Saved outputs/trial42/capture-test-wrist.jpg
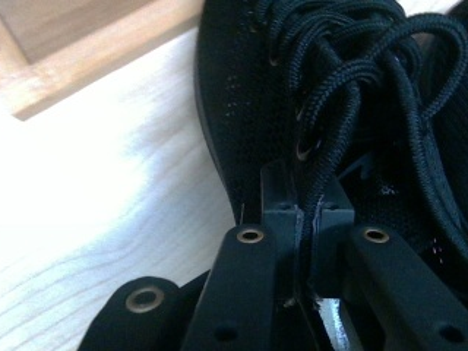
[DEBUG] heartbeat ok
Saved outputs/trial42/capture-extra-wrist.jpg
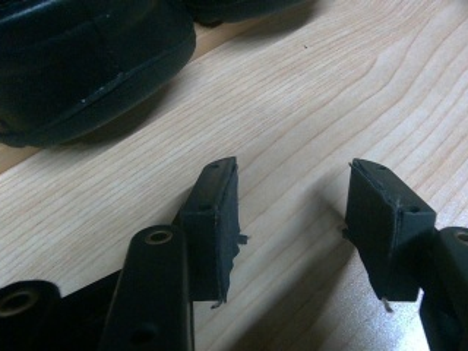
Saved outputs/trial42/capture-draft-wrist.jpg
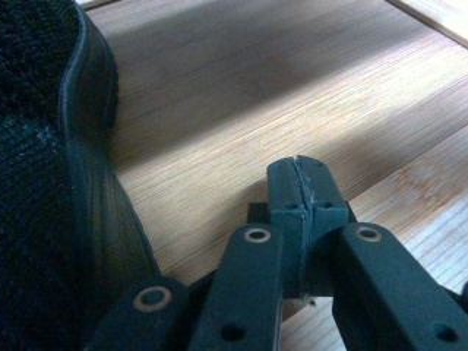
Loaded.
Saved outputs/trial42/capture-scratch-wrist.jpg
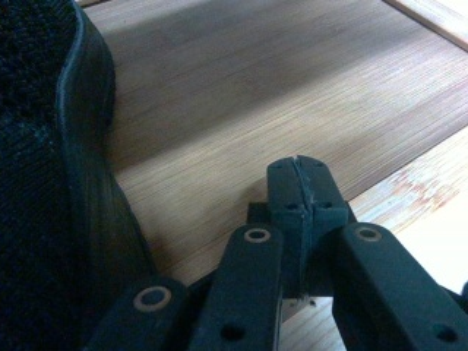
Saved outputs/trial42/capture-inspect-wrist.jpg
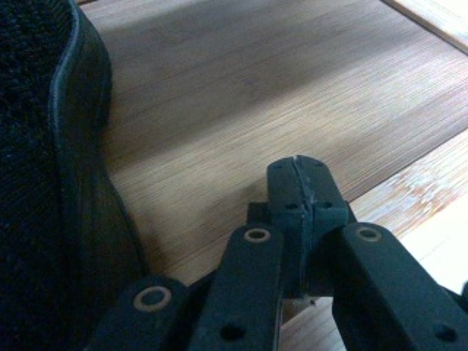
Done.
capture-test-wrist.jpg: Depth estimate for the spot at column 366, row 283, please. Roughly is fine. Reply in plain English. The spot at column 366, row 283 has a depth from the camera of 6 cm.
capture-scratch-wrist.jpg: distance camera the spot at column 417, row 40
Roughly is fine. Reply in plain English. The spot at column 417, row 40 is at a depth of 16 cm.
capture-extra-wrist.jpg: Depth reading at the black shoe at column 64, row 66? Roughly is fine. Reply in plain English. The black shoe at column 64, row 66 has a depth from the camera of 9 cm.
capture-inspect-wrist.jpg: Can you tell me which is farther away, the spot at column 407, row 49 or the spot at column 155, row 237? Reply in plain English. Between the spot at column 407, row 49 and the spot at column 155, row 237, the one lying at greater depth is the spot at column 407, row 49.
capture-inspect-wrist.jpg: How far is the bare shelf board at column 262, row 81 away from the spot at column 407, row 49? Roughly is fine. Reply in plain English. A string stretched from the bare shelf board at column 262, row 81 to the spot at column 407, row 49 would measure 8 cm.
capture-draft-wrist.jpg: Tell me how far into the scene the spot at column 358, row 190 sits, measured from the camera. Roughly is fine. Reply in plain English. The distance between the lens and the spot at column 358, row 190 is 12 cm.
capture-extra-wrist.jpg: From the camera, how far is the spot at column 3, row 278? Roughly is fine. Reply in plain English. The spot at column 3, row 278 lies at roughly 11 cm from the camera.
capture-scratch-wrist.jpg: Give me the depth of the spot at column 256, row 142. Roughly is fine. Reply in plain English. The distance between the lens and the spot at column 256, row 142 is 13 cm.
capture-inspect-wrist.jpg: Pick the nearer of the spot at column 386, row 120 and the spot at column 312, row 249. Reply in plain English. Between the spot at column 386, row 120 and the spot at column 312, row 249, the lens is nearest to the spot at column 312, row 249.
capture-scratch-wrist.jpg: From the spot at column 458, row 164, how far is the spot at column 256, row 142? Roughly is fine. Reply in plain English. Between the spot at column 458, row 164 and the spot at column 256, row 142, the distance is 8 cm.
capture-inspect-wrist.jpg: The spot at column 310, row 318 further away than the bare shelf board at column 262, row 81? no
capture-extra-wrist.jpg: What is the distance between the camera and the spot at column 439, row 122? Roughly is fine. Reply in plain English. The picture puts the spot at column 439, row 122 at a depth of 12 cm.
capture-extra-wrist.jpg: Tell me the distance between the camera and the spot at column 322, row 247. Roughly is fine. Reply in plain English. Looking through the camera, the spot at column 322, row 247 is about 10 cm away.
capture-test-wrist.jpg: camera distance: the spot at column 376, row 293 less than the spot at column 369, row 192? yes
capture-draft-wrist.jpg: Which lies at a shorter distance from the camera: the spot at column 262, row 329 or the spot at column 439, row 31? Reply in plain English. In the comparison between the spot at column 262, row 329 and the spot at column 439, row 31, the closer to the camera is the spot at column 262, row 329.
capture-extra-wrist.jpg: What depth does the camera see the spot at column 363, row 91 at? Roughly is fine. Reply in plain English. The camera sees the spot at column 363, row 91 at a depth of 13 cm.
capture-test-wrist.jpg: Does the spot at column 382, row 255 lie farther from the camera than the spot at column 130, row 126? no
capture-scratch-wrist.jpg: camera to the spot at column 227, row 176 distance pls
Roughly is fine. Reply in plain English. Looking through the camera, the spot at column 227, row 176 is about 13 cm away.
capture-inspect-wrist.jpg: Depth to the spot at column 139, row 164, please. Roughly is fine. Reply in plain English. The spot at column 139, row 164 sits 13 cm from the camera.
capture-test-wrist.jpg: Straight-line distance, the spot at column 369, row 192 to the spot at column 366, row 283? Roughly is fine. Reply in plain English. The actual distance between the spot at column 369, row 192 and the spot at column 366, row 283 is close to 6 cm.
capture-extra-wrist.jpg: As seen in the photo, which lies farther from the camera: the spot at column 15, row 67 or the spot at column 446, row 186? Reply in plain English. Between the spot at column 446, row 186 and the spot at column 15, row 67, the one that lies farther from the camera is the spot at column 446, row 186.
